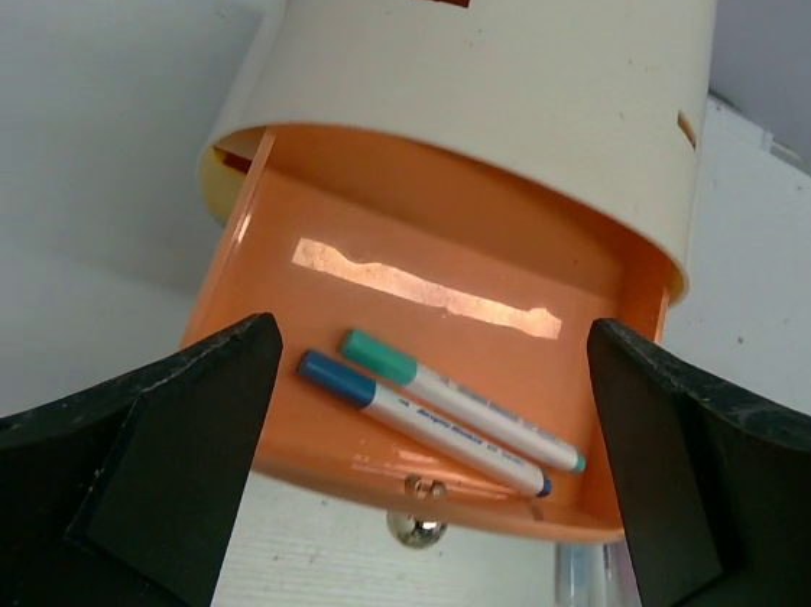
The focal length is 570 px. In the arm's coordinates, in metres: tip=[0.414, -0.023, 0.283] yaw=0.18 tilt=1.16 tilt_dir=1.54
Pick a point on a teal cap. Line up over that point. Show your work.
Teal cap: pixel (365, 350)
Going straight down, the gripper lands at: (350, 350)
Error right in the picture ≈ 0.005 m
Error up in the picture ≈ 0.000 m
Picture right, in the arm's axes = (cos(yaw), sin(yaw)) = (cos(0.18), sin(0.18)) = (0.984, 0.179)
Picture up, in the arm's axes = (-sin(yaw), cos(yaw)) = (-0.179, 0.984)
Move = error right * picture right + error up * picture up = 0.005 * (0.984, 0.179) + 0.000 * (-0.179, 0.984) = (0.005, 0.001) m
Goal = tip + move = (0.414, -0.023) + (0.005, 0.001) = (0.419, -0.022) m
Length of the move = sqrt(0.005^2 + 0.001^2) = 0.005 m
Lined up before moving (within 0.02 m)? 0.005 < 0.02, so yes
